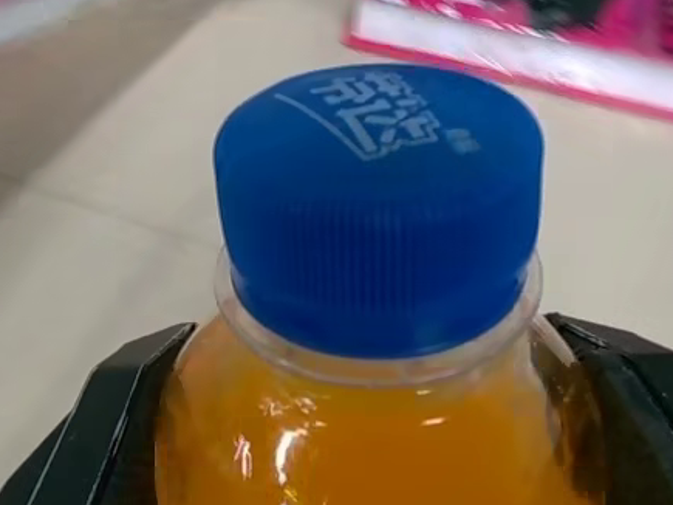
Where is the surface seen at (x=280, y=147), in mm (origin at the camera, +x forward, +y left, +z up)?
(61, 6, 10)

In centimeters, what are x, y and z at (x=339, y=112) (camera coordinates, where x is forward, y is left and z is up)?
(6.5, 0.0, 1.5)

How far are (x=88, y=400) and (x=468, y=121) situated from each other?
0.169 feet

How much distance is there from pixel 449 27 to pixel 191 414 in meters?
0.270

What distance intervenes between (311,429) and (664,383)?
40 mm

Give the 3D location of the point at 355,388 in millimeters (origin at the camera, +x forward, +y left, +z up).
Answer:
(63, -2, -14)

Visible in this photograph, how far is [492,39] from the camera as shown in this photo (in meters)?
0.297

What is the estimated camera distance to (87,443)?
0.062 m

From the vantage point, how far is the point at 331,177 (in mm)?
57

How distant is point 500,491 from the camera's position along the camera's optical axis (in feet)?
0.213

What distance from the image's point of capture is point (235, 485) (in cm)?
6.6

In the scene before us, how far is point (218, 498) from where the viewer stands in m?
0.066

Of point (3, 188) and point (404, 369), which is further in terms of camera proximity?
point (3, 188)

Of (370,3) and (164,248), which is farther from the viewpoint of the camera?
(370,3)

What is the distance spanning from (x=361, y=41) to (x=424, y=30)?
0.106ft

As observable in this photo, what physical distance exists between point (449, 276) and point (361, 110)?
0.020 meters

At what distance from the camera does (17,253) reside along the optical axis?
0.692 ft

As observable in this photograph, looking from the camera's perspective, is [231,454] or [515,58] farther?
[515,58]

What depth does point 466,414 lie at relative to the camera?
0.065m

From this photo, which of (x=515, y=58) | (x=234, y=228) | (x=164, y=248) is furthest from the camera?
(x=515, y=58)

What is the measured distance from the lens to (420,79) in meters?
0.070

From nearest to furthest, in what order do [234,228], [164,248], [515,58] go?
[234,228] < [164,248] < [515,58]
